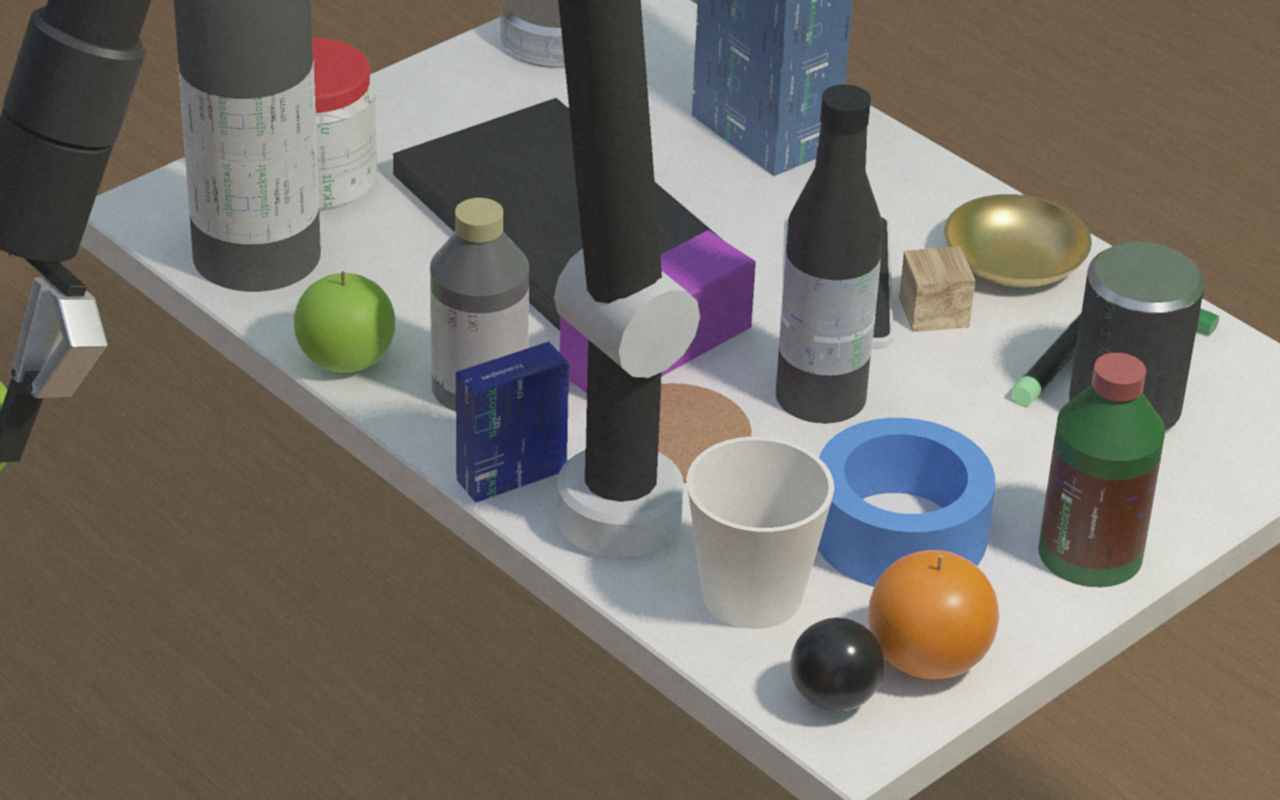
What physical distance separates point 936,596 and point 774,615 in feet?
0.371

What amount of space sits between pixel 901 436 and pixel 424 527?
3.364ft

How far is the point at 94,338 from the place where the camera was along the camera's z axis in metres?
1.478

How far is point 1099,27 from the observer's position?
3607 millimetres

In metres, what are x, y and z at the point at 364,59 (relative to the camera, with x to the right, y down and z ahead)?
(-0.192, -0.237, 2.149)

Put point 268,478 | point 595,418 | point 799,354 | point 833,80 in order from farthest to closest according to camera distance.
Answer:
point 268,478
point 833,80
point 799,354
point 595,418

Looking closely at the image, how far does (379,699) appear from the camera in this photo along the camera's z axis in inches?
106.02

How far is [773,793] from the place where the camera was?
261.8 centimetres

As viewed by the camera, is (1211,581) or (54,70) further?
(1211,581)

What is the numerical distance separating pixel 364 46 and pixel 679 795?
1224 mm

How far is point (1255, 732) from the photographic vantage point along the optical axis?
2694 millimetres

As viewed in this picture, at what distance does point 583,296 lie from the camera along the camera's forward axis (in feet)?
5.902

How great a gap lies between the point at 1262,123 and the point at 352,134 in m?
1.598

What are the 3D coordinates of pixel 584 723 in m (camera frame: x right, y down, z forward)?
(-0.048, 0.280, 2.677)

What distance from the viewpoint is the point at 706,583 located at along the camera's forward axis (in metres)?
1.840

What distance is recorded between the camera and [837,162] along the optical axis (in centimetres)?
189.2

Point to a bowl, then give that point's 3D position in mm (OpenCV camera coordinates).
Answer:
[1018, 239], at (265, -112, 2162)

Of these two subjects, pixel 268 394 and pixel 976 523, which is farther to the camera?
pixel 268 394
